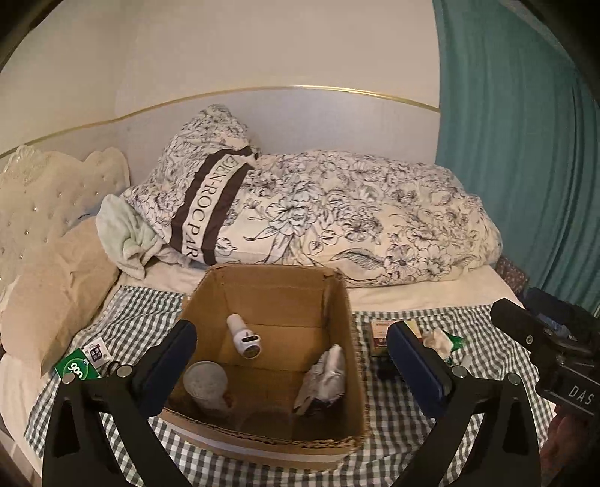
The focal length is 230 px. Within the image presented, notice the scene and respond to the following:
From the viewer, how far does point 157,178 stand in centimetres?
80.9

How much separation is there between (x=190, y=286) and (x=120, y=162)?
1309mm

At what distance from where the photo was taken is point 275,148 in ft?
3.678

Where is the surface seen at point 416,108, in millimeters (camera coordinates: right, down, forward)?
(658, -776, 891)

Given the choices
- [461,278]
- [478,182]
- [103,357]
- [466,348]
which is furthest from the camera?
[478,182]

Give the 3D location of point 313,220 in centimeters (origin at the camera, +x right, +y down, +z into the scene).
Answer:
(5.4, -8.5, 53.7)

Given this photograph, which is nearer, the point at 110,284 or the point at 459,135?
the point at 110,284

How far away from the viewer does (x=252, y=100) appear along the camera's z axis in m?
0.997

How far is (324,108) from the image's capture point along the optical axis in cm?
98.0

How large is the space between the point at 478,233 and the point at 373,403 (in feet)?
2.076

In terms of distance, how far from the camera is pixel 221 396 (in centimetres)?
24.6

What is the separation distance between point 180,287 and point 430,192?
823 mm

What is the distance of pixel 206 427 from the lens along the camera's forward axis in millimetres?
157

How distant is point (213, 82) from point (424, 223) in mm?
1240

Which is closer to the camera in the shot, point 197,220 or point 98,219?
point 197,220

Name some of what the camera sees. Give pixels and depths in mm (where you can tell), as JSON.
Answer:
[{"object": "teal curtain", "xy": [525, 131]}, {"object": "floral duvet", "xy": [338, 217], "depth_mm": 543}, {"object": "clear plastic cup", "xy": [205, 382]}, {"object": "crumpled silver packet", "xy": [324, 378], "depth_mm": 241}, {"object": "green packet", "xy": [77, 365]}, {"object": "small card", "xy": [96, 352]}]

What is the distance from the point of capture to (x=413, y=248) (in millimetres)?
537

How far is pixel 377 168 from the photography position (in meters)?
0.702
